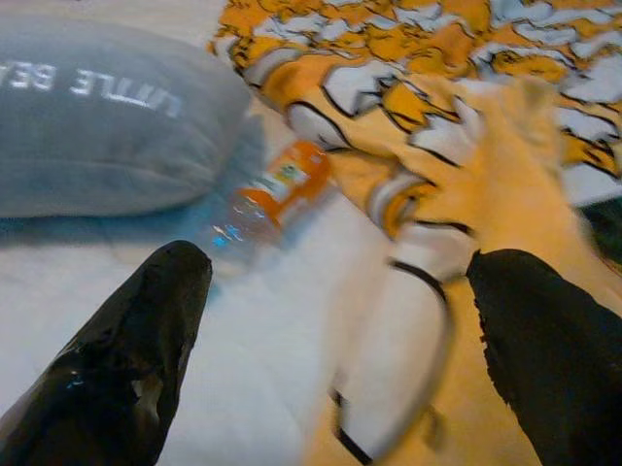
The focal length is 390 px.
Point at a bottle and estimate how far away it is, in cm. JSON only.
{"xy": [294, 180], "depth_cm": 34.6}
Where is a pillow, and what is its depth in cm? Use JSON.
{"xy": [121, 118], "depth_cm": 27.7}
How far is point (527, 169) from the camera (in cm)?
21.8
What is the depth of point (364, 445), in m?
0.221
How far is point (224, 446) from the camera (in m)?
0.258
